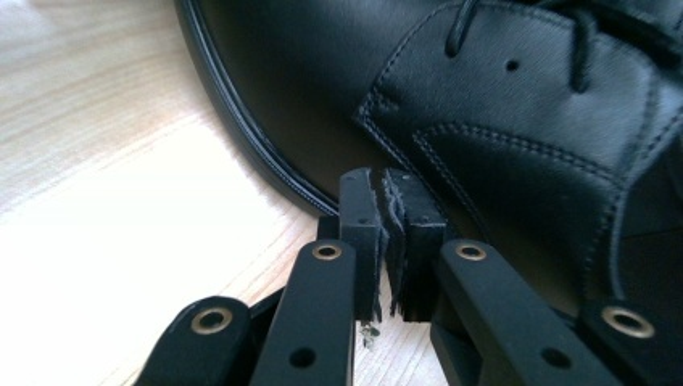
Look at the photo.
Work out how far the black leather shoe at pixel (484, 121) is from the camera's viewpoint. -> Around 9.6 cm
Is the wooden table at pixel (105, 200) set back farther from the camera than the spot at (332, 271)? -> Yes
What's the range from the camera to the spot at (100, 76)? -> Around 13.9 cm
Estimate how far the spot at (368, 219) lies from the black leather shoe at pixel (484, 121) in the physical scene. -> Around 4.5 cm
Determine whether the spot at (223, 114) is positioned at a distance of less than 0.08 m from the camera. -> No
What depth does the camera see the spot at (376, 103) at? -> Around 10.8 cm
